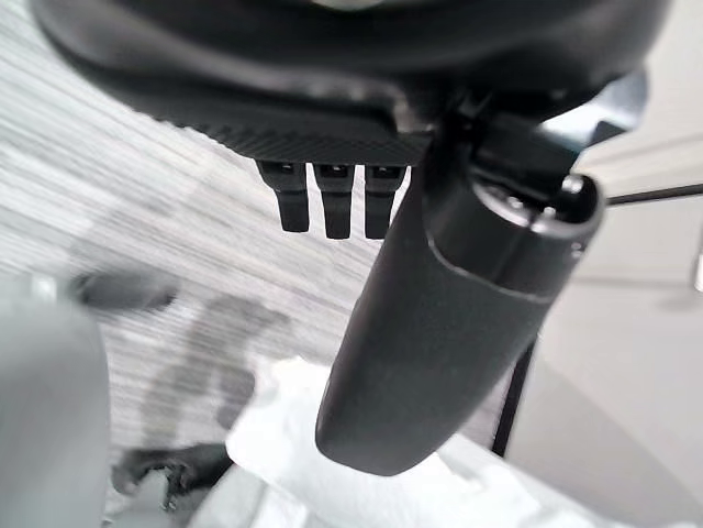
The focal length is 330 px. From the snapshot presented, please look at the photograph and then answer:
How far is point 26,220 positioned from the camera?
475mm

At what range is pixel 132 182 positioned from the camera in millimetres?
535

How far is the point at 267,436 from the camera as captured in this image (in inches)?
10.47

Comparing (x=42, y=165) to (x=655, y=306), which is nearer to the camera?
(x=42, y=165)

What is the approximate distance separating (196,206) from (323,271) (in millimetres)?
256

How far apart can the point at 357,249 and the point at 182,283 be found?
33.7 cm

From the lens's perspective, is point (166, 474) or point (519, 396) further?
point (519, 396)

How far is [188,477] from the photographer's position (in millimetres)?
552

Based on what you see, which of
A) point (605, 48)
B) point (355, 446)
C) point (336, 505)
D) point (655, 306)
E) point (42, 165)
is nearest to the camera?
point (605, 48)

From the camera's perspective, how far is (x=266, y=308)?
62.9 cm

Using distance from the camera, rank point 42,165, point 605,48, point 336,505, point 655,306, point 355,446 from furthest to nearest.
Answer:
point 655,306
point 42,165
point 336,505
point 355,446
point 605,48

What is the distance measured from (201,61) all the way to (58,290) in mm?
622

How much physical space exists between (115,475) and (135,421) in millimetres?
81

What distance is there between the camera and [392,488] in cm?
21.6

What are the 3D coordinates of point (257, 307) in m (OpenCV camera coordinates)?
(-0.205, 0.060, 0.621)

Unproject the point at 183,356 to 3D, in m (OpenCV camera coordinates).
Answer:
(-0.309, 0.137, 0.563)

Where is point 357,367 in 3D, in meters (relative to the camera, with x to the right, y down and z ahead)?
(-0.002, 0.017, 0.061)

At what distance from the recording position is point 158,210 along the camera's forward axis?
551mm

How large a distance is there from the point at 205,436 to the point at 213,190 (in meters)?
0.425

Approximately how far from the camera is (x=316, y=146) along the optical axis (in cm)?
6.9

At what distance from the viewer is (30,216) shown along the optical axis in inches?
18.77

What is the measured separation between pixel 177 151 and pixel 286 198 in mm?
517
